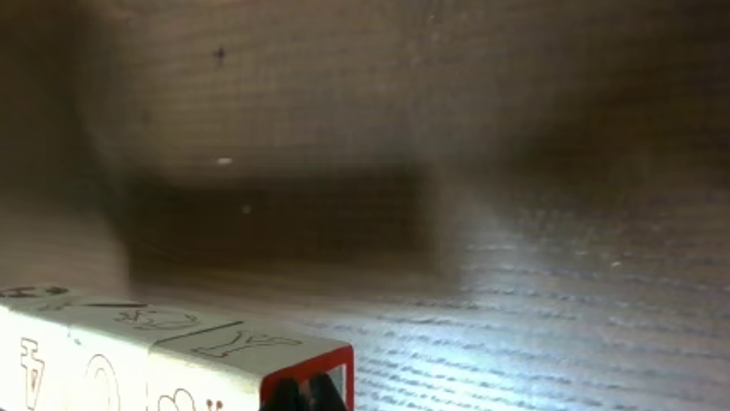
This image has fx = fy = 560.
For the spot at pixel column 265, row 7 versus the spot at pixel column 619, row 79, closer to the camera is the spot at pixel column 619, row 79.
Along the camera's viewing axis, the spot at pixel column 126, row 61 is 19.4 centimeters out.
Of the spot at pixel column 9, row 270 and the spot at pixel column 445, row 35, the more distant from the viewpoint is the spot at pixel column 9, row 270.
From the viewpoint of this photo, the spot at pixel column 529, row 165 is 14.7 centimeters away.
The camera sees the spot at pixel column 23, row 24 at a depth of 21.4 centimeters.
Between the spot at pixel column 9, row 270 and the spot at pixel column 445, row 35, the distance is 20.6 centimeters.
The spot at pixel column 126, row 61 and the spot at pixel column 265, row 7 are 6.0 centimeters apart.
